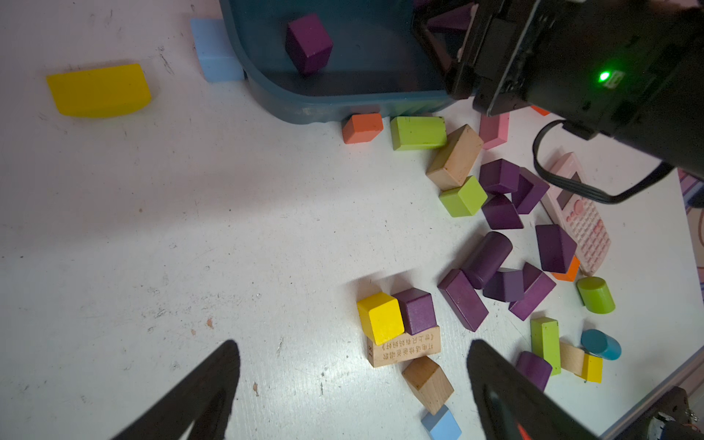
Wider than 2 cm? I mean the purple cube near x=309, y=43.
Yes

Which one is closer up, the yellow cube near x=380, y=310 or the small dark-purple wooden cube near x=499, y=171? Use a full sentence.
Comparing the yellow cube near x=380, y=310 with the small dark-purple wooden cube near x=499, y=171, the nearer to the camera is the yellow cube.

